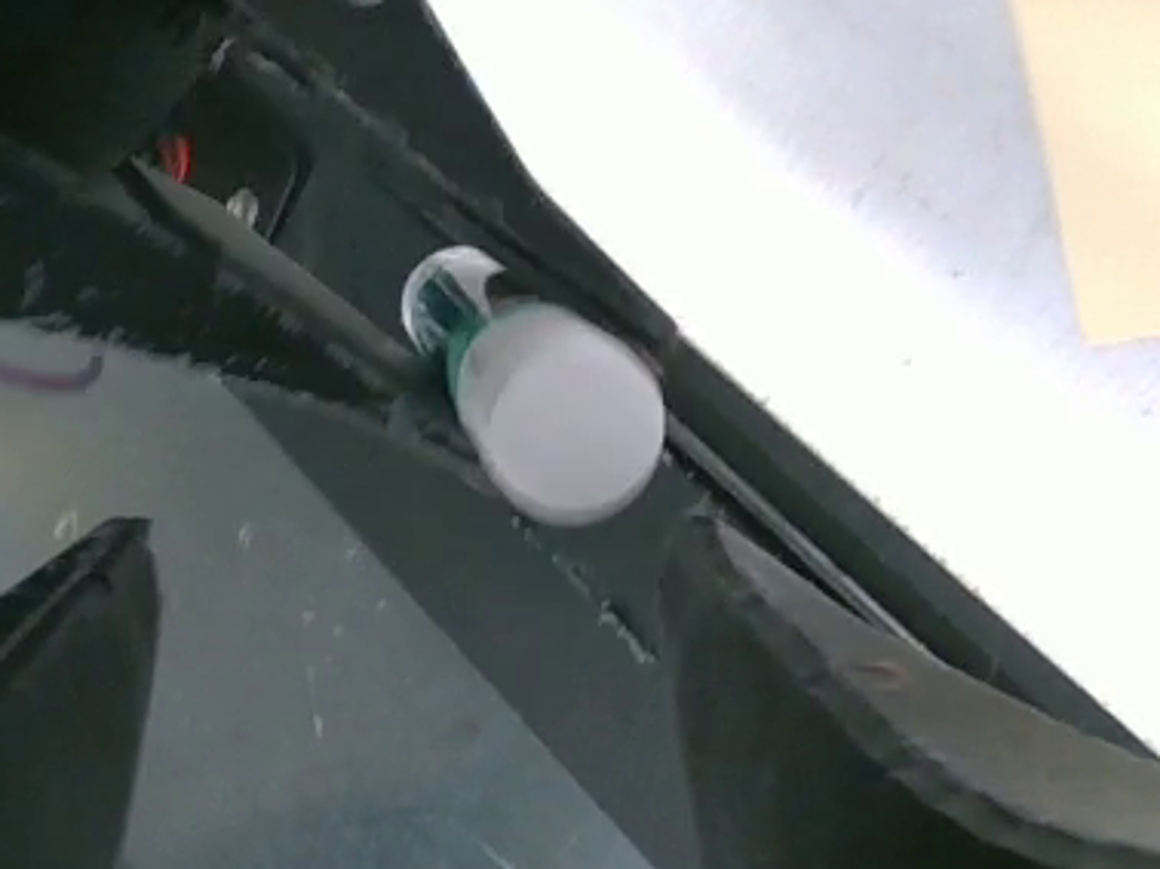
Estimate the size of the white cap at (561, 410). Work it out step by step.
Physical span: about 2.1 cm
Edges: (488, 475), (631, 350)
Apparent span = sqrt((631 - 488)^2 + (475 - 350)^2) = 190 px
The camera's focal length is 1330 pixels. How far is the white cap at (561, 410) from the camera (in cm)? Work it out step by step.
Depth = focal length * physical span / apparent span = 1330 * 2.1 / 190 = 14.7 cm
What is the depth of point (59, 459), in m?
0.678
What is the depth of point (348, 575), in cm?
55.5
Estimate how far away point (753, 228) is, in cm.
40.5
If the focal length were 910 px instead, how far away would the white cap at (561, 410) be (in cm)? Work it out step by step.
Depth = focal length * physical span / apparent span = 910 * 2.1 / 190 = 10.1 cm
